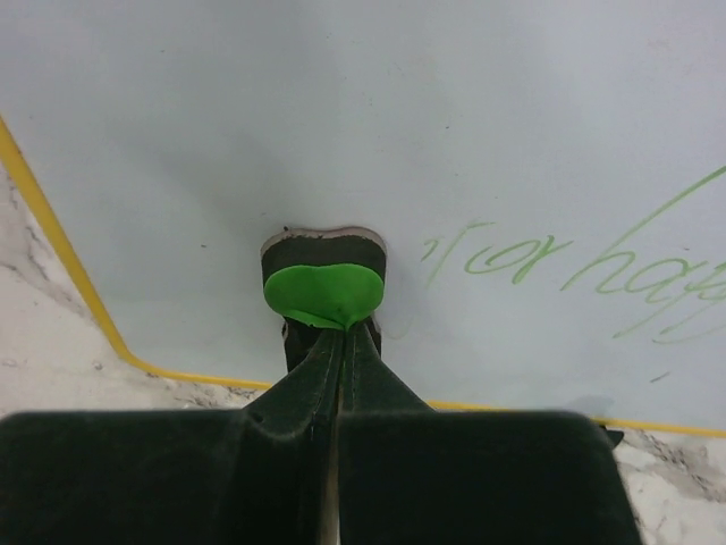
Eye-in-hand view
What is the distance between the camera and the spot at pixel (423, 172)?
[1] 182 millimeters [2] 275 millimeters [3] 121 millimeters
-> [3] 121 millimeters
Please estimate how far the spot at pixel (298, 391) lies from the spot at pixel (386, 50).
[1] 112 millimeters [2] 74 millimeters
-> [2] 74 millimeters
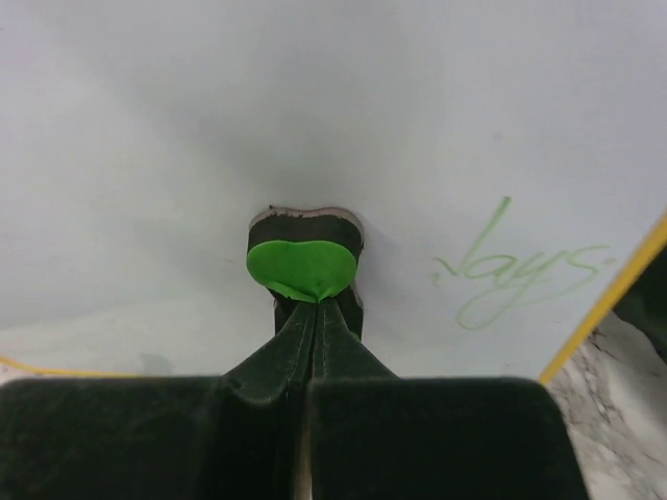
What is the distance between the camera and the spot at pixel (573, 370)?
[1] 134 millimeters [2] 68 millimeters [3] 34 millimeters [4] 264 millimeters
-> [4] 264 millimeters
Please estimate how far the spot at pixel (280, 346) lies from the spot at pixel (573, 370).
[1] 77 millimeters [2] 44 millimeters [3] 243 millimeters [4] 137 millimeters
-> [3] 243 millimeters
